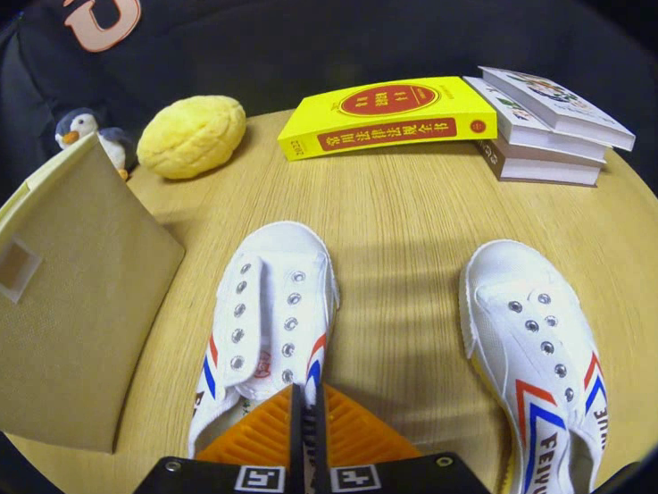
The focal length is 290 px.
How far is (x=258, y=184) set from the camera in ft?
1.072

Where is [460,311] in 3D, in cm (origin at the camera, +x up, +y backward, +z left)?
(-4.4, -16.7, -8.3)

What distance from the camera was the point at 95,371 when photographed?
142 millimetres

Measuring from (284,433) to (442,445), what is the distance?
0.100 m

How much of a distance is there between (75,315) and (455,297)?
0.264 meters

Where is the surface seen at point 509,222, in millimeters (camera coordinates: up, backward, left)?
(27, -221, -158)

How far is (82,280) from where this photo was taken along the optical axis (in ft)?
0.486

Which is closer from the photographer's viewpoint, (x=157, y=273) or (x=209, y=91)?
(x=157, y=273)

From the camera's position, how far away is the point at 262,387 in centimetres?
13.7

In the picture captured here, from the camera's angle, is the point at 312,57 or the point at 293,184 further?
the point at 312,57

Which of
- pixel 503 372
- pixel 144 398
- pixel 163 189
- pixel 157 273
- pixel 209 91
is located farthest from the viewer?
pixel 209 91

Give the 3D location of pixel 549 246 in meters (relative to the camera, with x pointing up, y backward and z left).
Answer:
(0.006, -0.196, -0.186)

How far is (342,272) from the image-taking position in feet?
0.718

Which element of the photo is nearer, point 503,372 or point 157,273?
point 503,372

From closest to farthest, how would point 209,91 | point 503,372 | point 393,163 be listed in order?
1. point 503,372
2. point 393,163
3. point 209,91

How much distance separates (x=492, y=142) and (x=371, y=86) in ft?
0.699

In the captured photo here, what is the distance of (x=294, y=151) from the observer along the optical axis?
0.334 m

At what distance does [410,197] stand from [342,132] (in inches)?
4.53

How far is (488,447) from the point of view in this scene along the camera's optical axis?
4.36 inches

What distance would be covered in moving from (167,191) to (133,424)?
35.2 centimetres

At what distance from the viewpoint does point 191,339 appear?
0.652 feet

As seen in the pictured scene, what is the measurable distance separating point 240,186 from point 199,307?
0.181 meters

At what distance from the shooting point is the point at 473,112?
0.242 m
